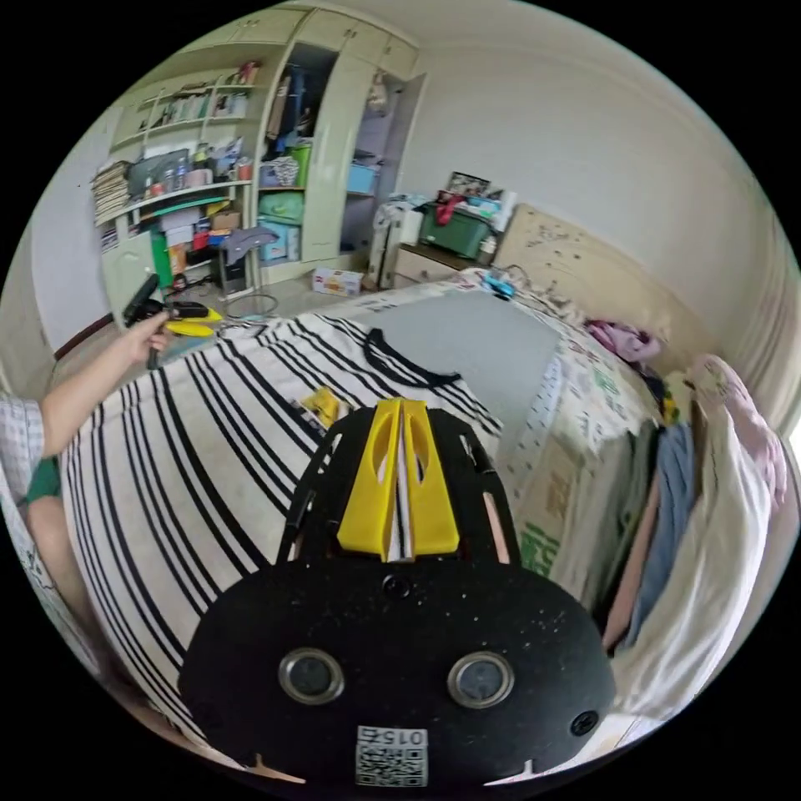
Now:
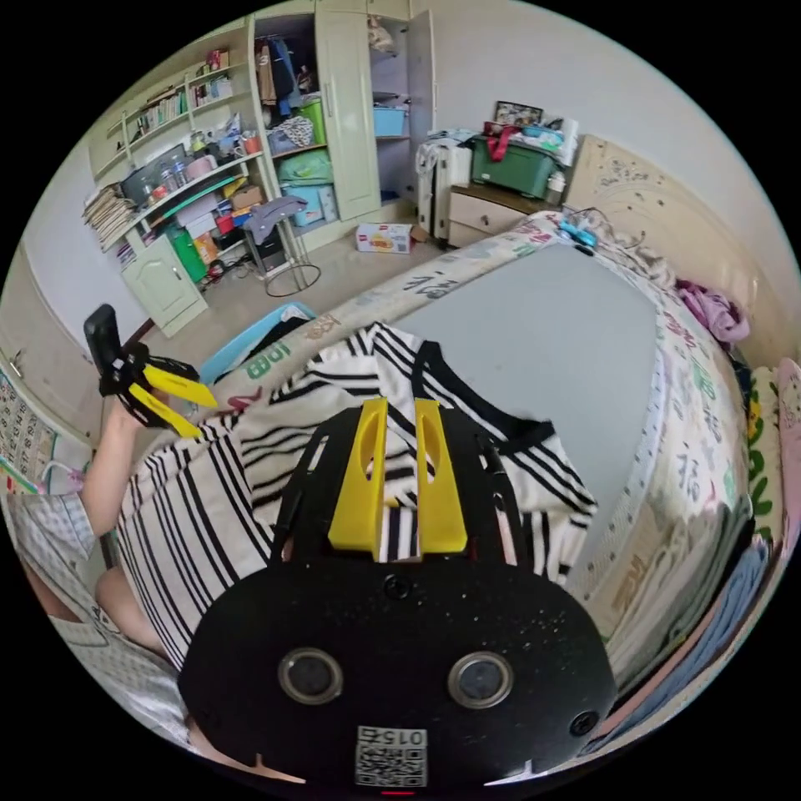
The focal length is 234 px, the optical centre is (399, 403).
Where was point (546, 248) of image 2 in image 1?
[469, 293]
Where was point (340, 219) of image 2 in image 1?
[300, 260]
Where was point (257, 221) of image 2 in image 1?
[233, 243]
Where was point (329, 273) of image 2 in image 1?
[284, 306]
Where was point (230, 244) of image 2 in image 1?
[198, 261]
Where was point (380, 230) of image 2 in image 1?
[335, 275]
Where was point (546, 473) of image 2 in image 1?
[459, 402]
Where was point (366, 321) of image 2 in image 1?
[329, 316]
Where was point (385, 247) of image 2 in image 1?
[337, 290]
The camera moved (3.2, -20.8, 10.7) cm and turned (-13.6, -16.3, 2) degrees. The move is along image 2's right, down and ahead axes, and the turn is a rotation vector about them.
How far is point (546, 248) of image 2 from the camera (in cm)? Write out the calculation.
In image 1: (469, 293)
Lens distortion: too large to triangulate
Depth ≈ 69.1 cm
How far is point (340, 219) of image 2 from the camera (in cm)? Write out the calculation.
In image 1: (300, 260)
Lens distortion: too large to triangulate
Depth ≈ 179.2 cm
